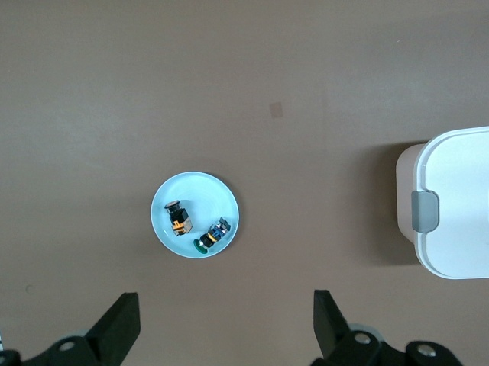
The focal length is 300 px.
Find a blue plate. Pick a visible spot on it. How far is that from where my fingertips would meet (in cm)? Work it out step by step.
Where the fingertips would meet: at (228, 298), depth ≈ 16.4 cm
Blue plate: at (208, 200), depth ≈ 62.7 cm
Ahead = object depth - fingertip depth = 62.7 - 16.4 = 46.3 cm
Right of the fingertips ≈ -7.1 cm
Down from the fingertips ≈ -3.3 cm
Distance = √(ahead² + right² + down²) = √(46.3² + (-7.1)² + (-3.3)²) = 47.0 cm
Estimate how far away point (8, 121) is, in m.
0.63
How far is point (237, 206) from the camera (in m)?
0.60
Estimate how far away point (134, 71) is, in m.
0.60
